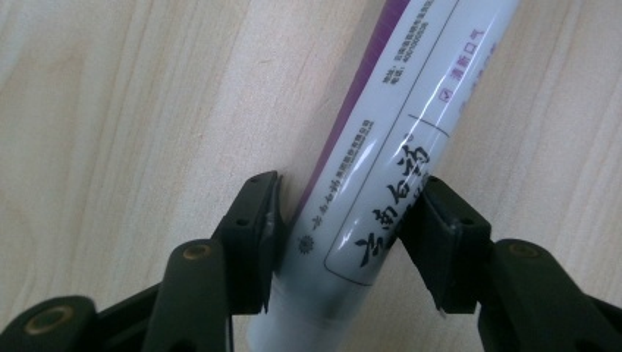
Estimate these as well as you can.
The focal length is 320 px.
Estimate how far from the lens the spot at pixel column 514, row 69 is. 4.4 inches.
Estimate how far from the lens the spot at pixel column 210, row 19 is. 4.4 inches.
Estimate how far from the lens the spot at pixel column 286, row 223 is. 3.9 inches.
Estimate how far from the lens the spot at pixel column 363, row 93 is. 3.2 inches.
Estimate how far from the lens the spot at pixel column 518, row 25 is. 4.3 inches.
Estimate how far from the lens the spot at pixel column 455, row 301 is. 2.8 inches.
